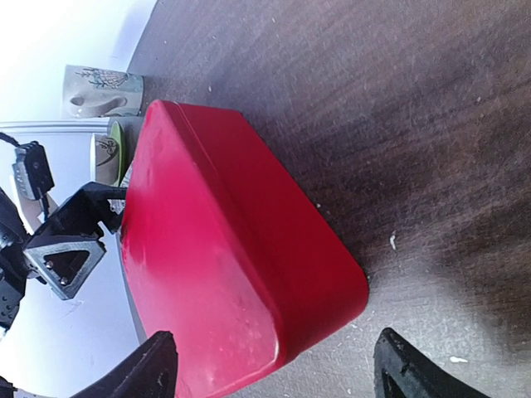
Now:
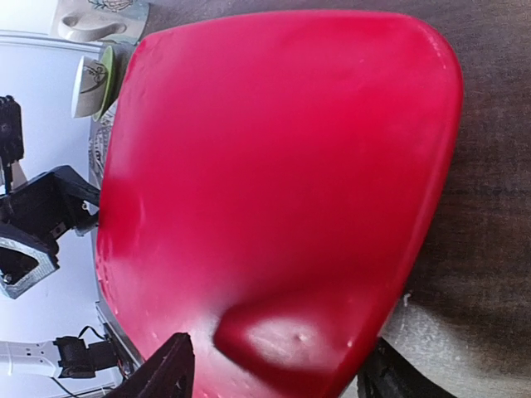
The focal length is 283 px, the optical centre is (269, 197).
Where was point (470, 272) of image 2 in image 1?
[436, 195]
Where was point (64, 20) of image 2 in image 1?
[72, 101]
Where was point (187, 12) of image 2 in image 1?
[175, 75]
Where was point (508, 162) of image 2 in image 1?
[431, 93]
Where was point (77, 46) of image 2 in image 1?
[86, 128]
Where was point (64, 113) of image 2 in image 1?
hidden
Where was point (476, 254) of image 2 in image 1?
[435, 177]
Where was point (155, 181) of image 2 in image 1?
[167, 195]
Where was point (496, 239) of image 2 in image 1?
[446, 157]
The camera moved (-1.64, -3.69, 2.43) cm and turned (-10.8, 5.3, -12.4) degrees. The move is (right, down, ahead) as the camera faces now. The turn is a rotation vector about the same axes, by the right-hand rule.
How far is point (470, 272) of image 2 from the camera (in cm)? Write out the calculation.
Match in image 1: (436, 195)
Lens distortion: too large to triangulate
Depth by eye ≈ 8.9 cm
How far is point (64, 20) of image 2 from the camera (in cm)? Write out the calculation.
Match in image 1: (72, 101)
Lens distortion: too large to triangulate
Depth by eye ≈ 24.0 cm
